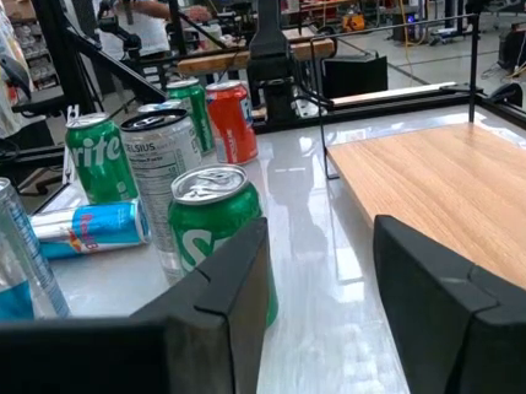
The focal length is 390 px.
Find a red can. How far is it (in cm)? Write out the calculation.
Position in the image: (229, 109)
Edge pixels: (213, 126), (251, 119)
Size in the image = sqrt((251 - 213)^2 + (126 - 119)^2) = 39 px
Real size: about 6.0 cm
Distance = focal length * real size / size in the image = 390 * 6.0 / 39 = 60.0 cm
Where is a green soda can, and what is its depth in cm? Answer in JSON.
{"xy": [93, 138], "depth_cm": 48.3}
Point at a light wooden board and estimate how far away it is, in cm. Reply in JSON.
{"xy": [448, 178], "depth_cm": 38.6}
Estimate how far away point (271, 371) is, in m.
0.261
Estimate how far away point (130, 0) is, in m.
2.214
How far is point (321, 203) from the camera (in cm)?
46.3
